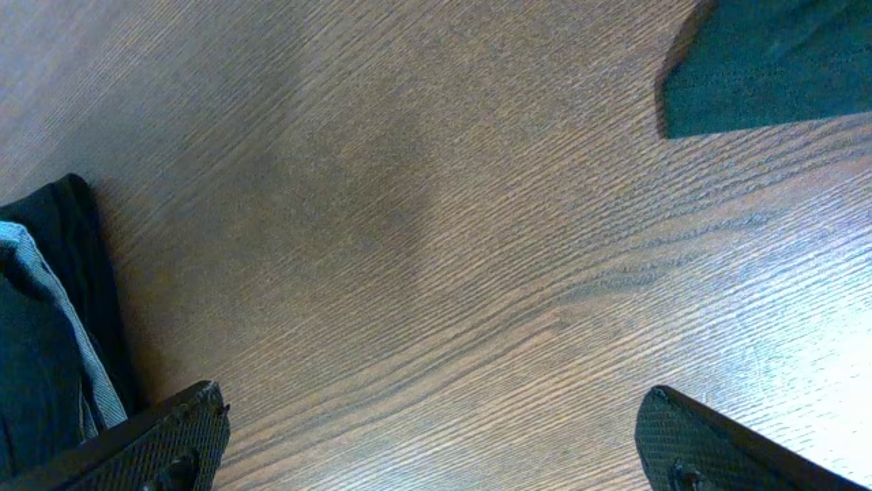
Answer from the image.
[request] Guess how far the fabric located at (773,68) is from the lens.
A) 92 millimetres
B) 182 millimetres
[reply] B)
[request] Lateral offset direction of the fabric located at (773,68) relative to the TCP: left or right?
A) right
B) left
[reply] A)
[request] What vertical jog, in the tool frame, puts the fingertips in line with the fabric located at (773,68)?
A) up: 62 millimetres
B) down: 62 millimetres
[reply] A)
